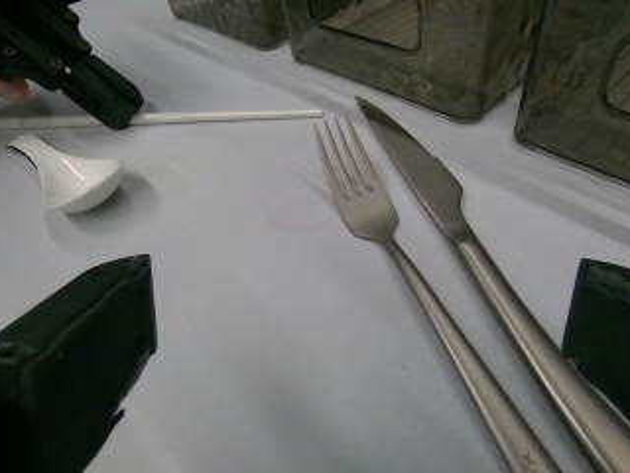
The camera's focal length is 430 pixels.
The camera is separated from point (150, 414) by 14.8 centimetres.
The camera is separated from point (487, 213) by 18.0 centimetres.
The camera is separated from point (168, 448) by 13.9 centimetres.
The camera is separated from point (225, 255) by 19.1 centimetres.
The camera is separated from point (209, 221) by 20.7 centimetres.
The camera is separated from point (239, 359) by 15.6 centimetres.
